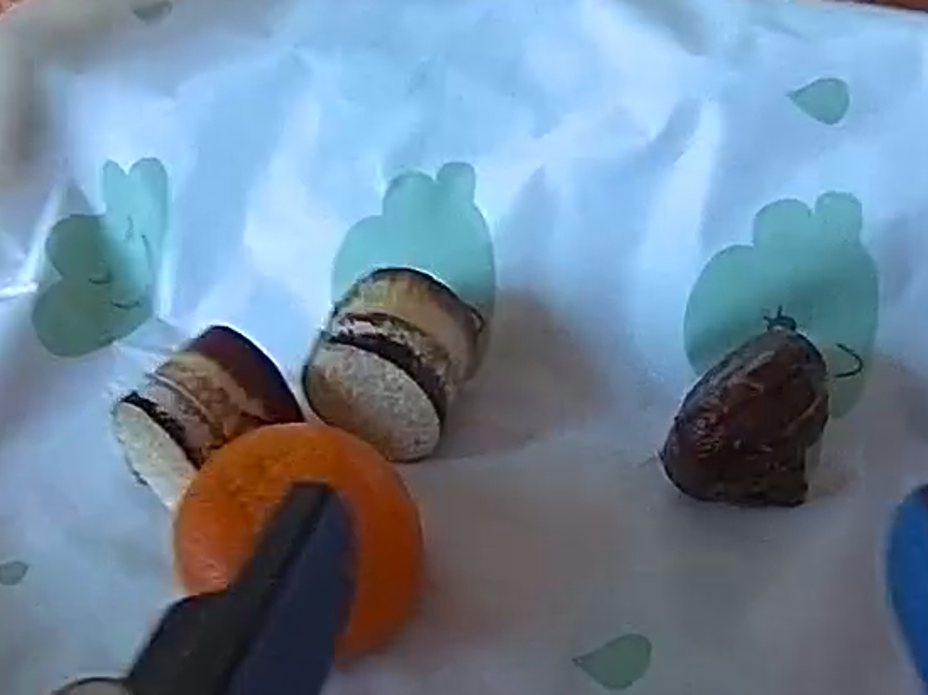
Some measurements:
Measured from the camera, the dark brown fruit seen at [751, 428] is 19.3 centimetres away.
From the image, the width of the dark brown fruit seen at [751, 428] is estimated at 2.8 centimetres.
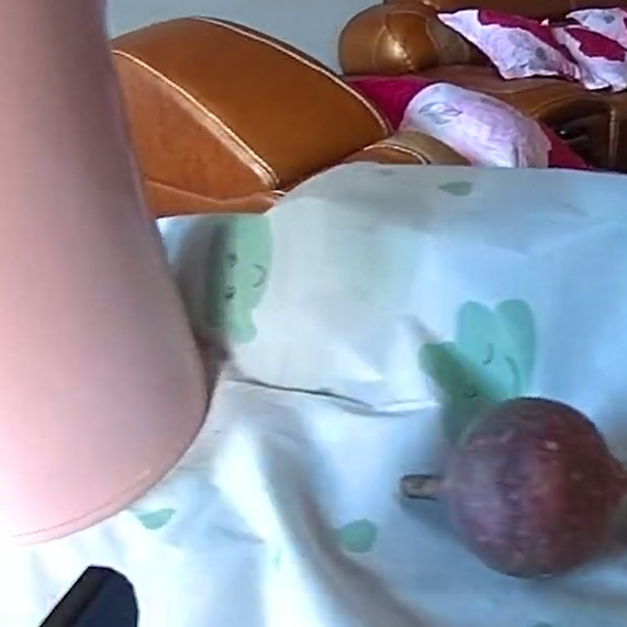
Measured from the camera, the wrinkled dark fruit seen at [532, 490] is 16.6 centimetres away.
From the image, the width of the wrinkled dark fruit seen at [532, 490] is estimated at 4.7 centimetres.
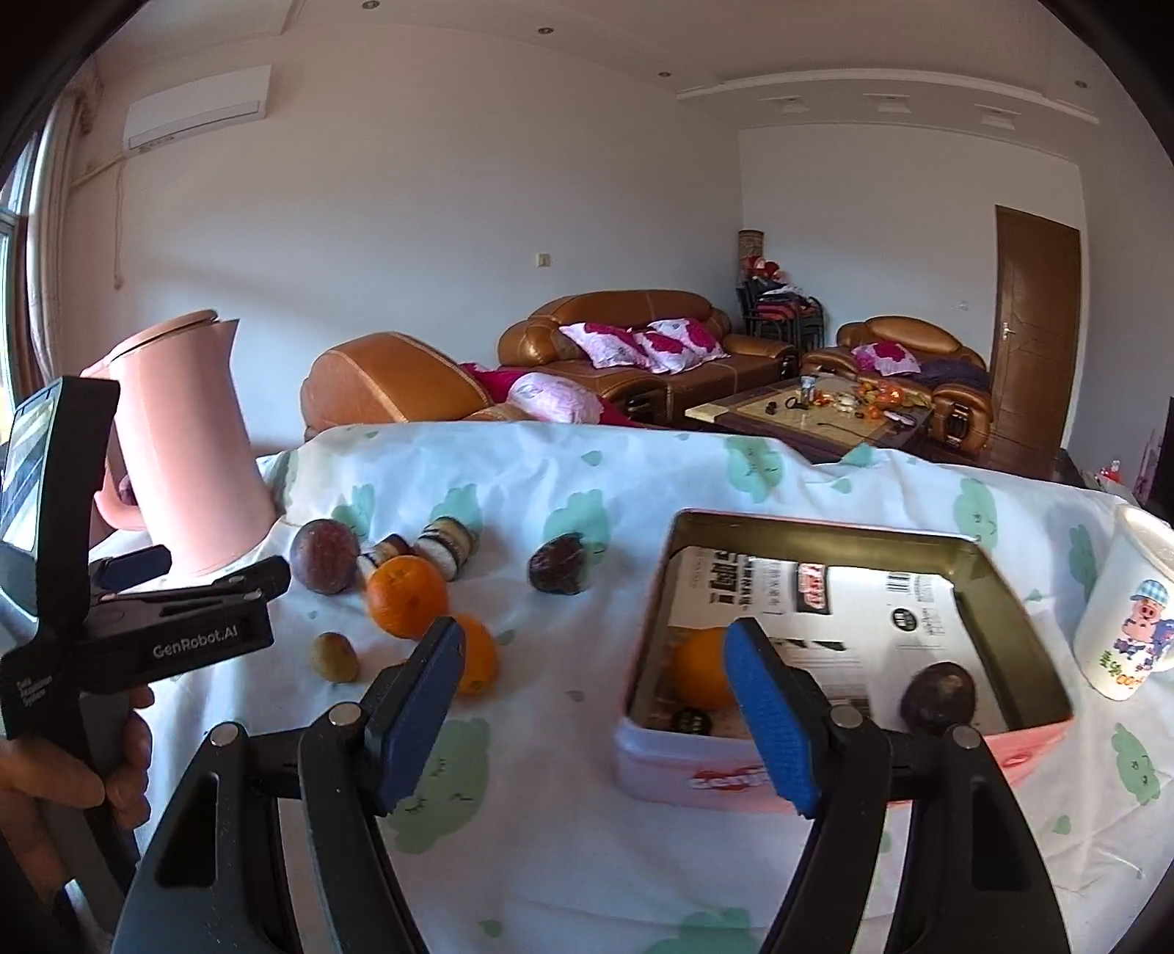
Measured from the camera, the pink tin box is 13.5 centimetres away.
From the image, the width of the dark round fruit seen at [560, 561] is estimated at 3.3 centimetres.
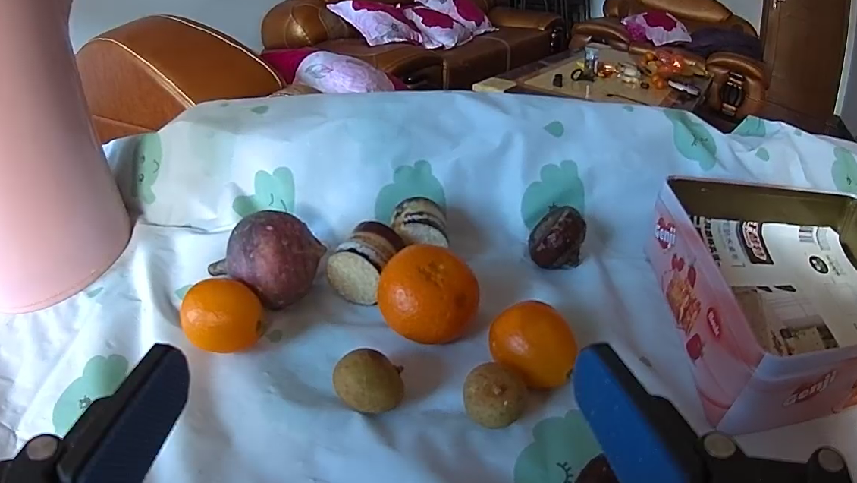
Measured from the camera, the orange seen at [428, 293] is 19.8 centimetres away.
From the image, the width of the orange seen at [428, 293] is estimated at 4.5 centimetres.
